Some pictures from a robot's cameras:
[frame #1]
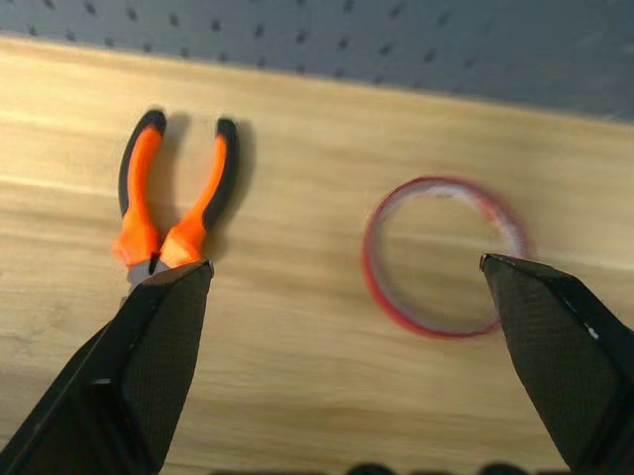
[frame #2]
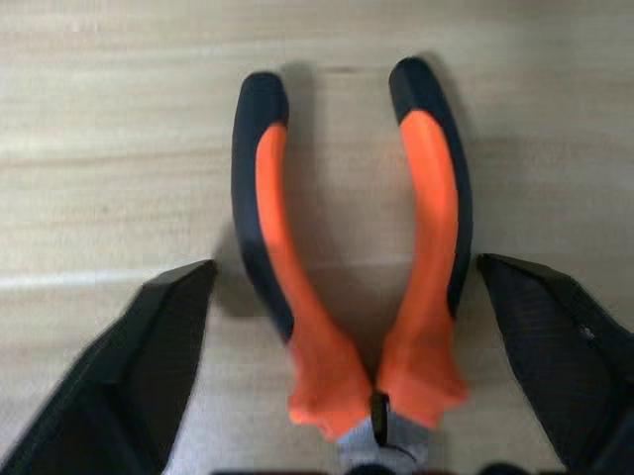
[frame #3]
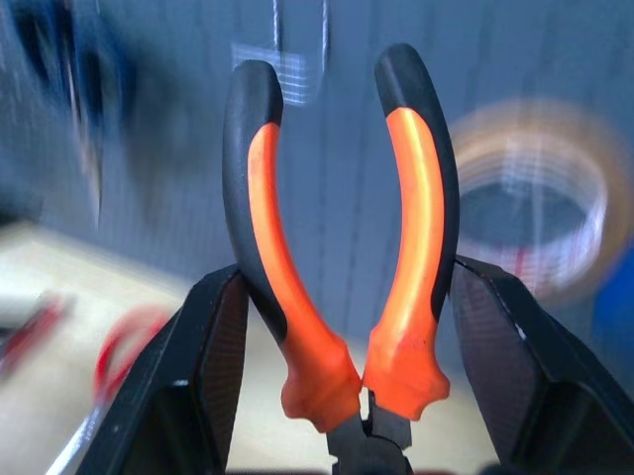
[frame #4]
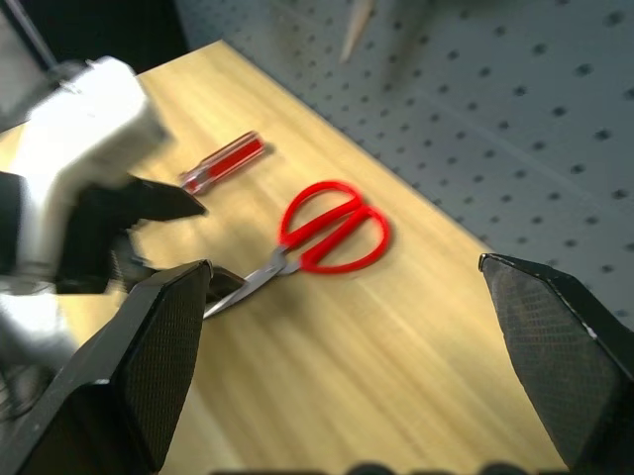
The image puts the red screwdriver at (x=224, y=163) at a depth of three hundred sixty-four millimetres.
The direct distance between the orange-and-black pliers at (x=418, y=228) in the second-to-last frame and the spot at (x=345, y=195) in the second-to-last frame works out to one hundred seventy-two millimetres.
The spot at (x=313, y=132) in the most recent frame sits three hundred ninety-one millimetres from the camera.
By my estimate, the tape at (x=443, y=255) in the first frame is two hundred seventeen millimetres from the camera.
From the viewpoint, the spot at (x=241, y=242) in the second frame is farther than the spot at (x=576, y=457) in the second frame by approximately twenty-six millimetres.
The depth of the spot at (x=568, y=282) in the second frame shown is seventy-seven millimetres.
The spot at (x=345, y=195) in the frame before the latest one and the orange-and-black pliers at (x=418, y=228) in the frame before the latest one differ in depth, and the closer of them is the orange-and-black pliers at (x=418, y=228) in the frame before the latest one.
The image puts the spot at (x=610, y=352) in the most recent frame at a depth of sixty-one millimetres.
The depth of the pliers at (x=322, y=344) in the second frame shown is eighty-eight millimetres.
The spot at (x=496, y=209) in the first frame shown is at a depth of two hundred twenty-seven millimetres.
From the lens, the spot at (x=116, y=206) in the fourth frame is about one hundred ninety-two millimetres away.
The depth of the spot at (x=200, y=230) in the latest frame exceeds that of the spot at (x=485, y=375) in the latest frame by seventy-nine millimetres.
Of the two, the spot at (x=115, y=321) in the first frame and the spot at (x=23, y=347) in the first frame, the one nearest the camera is the spot at (x=115, y=321) in the first frame.
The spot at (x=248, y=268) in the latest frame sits three hundred twelve millimetres from the camera.
